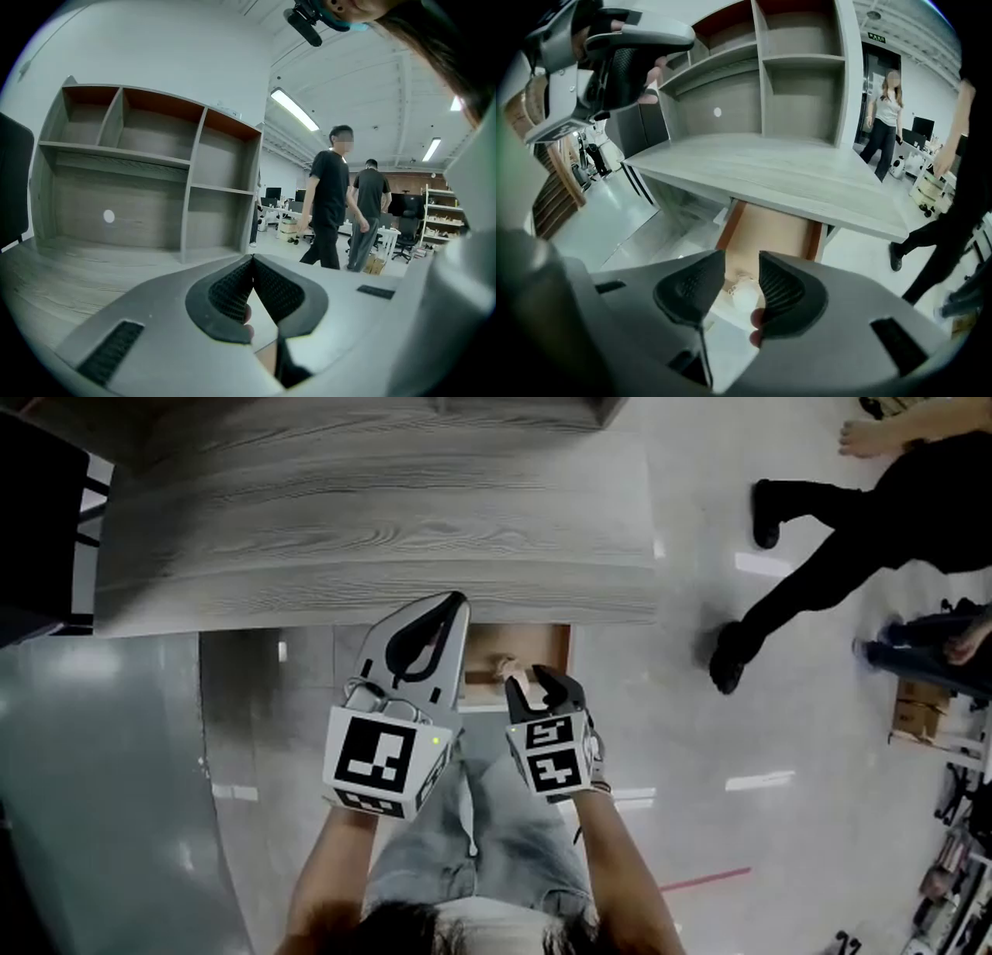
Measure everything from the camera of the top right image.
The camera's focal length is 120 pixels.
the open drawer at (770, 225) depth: 26.8 centimeters.
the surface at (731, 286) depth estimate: 21.7 centimeters.
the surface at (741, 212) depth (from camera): 29.5 centimeters.
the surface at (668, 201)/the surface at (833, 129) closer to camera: The surface at (833, 129).
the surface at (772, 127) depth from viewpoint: 43.5 centimeters.
